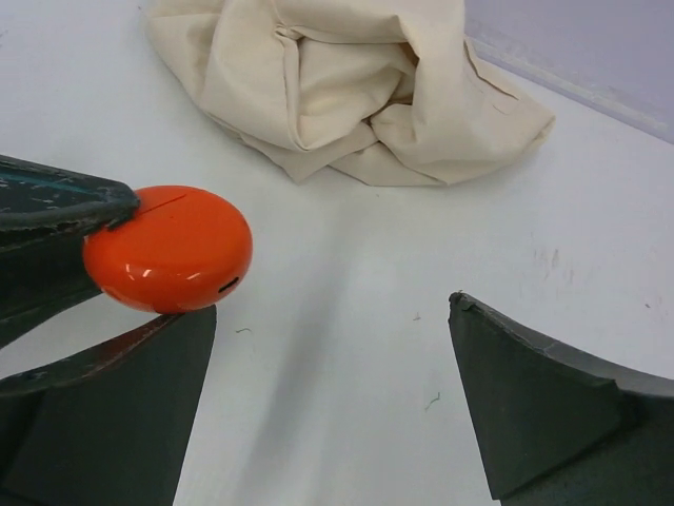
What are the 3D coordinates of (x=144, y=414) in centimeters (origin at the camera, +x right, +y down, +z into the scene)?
(-4.5, 3.7, 9.5)

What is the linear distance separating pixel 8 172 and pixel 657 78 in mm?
562

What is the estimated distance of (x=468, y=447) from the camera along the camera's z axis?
0.268m

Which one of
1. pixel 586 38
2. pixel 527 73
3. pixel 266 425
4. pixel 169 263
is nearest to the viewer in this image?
pixel 169 263

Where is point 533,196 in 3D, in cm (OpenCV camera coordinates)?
(18.7, -5.5, 38.9)

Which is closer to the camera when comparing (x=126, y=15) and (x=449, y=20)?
(x=449, y=20)

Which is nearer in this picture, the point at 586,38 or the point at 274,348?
the point at 274,348

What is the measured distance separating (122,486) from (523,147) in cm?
35.3

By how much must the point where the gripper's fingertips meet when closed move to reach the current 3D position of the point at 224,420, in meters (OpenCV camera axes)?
(-0.064, 0.081, 0.091)

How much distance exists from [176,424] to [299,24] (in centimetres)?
27.2

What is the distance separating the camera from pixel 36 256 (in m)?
0.116

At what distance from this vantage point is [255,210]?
0.308m

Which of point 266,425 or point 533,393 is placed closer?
point 533,393

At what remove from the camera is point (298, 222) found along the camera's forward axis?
12.31 inches

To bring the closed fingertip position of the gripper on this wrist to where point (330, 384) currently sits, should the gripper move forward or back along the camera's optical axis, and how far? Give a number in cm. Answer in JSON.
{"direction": "forward", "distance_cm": 11.6}

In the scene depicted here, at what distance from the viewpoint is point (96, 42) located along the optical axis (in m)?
0.343

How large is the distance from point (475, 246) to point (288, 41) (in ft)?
0.710

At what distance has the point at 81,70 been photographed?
32.7 centimetres

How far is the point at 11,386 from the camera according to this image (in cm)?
7.0

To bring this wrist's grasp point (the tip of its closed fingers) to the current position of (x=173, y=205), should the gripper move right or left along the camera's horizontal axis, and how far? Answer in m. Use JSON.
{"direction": "left", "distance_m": 0.048}

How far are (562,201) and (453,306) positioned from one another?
1.033 feet

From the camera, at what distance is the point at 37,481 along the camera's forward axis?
65mm

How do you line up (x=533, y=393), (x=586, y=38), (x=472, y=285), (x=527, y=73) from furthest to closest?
(x=527, y=73) > (x=586, y=38) > (x=472, y=285) > (x=533, y=393)

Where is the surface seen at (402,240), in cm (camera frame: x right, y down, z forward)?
(5.3, -1.1, 33.0)

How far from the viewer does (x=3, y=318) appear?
107mm

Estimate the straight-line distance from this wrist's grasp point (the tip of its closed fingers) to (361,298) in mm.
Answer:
150

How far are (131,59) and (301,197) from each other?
0.190 m
